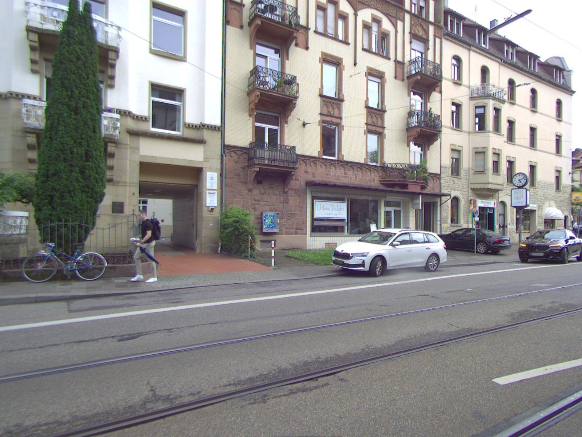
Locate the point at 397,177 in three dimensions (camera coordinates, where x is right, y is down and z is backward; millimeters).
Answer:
(6840, -2502, -22632)

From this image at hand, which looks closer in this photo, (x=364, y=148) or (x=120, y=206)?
(x=120, y=206)

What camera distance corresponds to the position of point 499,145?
27928 mm

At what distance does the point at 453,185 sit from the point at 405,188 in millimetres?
6303

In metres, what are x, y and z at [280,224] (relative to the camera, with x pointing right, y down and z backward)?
(-0.51, 0.30, -19.28)

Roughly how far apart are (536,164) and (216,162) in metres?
31.2

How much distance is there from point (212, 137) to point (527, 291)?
555 inches

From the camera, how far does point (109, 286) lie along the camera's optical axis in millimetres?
8768

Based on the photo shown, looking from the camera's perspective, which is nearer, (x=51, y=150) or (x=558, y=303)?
(x=558, y=303)

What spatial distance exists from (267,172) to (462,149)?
1703 cm

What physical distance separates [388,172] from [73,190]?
18.2 metres

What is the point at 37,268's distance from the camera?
909 cm

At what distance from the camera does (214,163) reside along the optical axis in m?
17.3

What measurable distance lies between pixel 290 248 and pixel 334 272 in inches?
189

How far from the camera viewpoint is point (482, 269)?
1246cm

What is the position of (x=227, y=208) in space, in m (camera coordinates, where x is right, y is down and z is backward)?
(-2.86, -0.43, -16.49)

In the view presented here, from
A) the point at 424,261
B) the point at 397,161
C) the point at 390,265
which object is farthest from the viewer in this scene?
the point at 397,161

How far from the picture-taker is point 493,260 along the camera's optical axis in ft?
56.6

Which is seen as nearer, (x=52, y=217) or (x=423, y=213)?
(x=52, y=217)

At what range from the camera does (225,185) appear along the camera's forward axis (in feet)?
58.4

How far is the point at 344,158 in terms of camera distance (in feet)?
69.9

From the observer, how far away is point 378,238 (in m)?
13.5

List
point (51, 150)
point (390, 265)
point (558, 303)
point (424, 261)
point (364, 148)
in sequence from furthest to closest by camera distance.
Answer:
point (364, 148) → point (424, 261) → point (390, 265) → point (51, 150) → point (558, 303)
